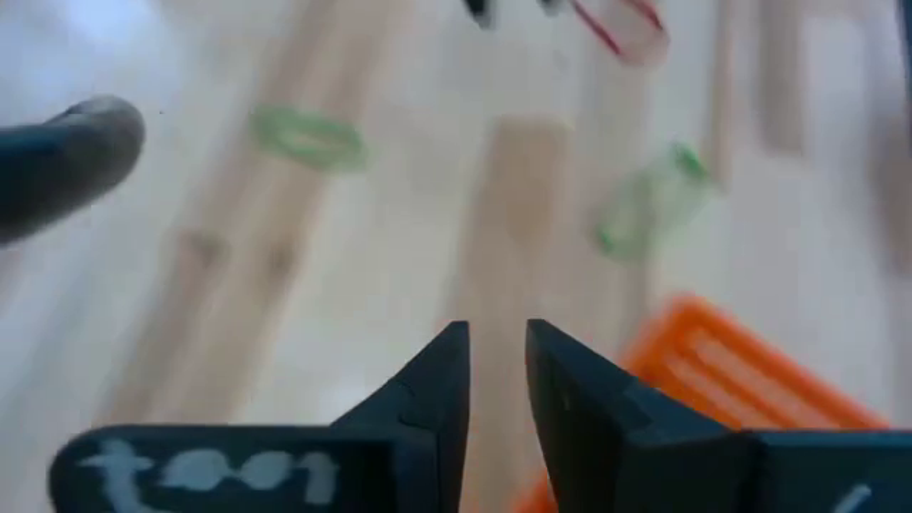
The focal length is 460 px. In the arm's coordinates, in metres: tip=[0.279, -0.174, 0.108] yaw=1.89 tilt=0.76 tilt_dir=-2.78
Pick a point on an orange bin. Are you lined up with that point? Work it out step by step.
Orange bin: at (701, 358)
Spot straight below the gripper: (490, 402)
Gap right in the image ≈ 0.084 m
Gap up in the image ≈ 0.012 m
Image right, in the arm's axes = (cos(yaw), sin(yaw)) = (cos(1.89), sin(1.89)) = (-0.314, 0.949)
Image up, in the arm's axes = (-sin(yaw), cos(yaw)) = (-0.949, -0.314)
Move = gap right · image right + gap up · image up = 0.084 · (-0.314, 0.949) + 0.012 · (-0.949, -0.314) = (-0.038, 0.076) m
Goal = tip + move = (0.279, -0.174) + (-0.038, 0.076) = (0.241, -0.098) m
Distance to move = √((-0.038)² + 0.076²) = 0.085 m
Lined up (within 0.02 m)? 0.085 ≥ 0.02, so no
